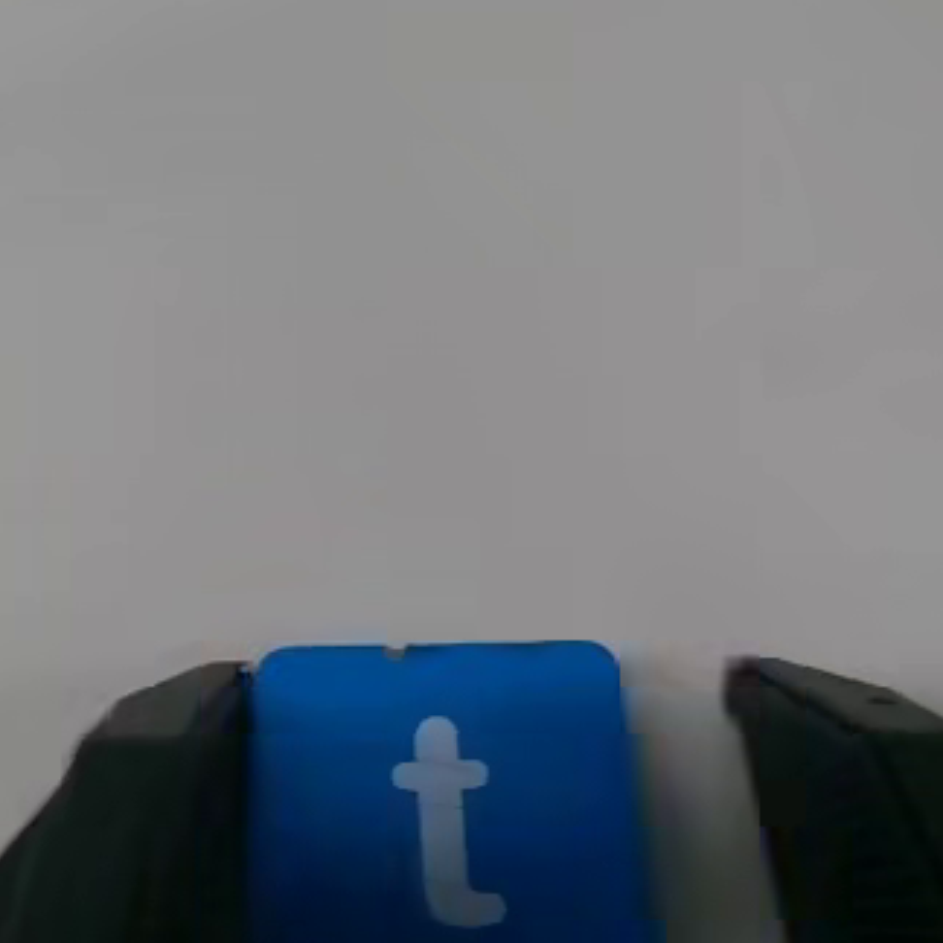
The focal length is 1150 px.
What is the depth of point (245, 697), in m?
0.096
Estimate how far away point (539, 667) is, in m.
0.097
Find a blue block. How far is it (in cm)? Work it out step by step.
Location: (449, 842)
Edge pixels: (252, 843), (642, 836)
Size in the image = sqrt((642 - 252)^2 + (843 - 836)^2) = 390 px
True size ≈ 3.1 cm
Distance = focal length * true size / size in the image = 1150 * 3.1 / 390 = 9.1 cm
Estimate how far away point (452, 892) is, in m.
0.089
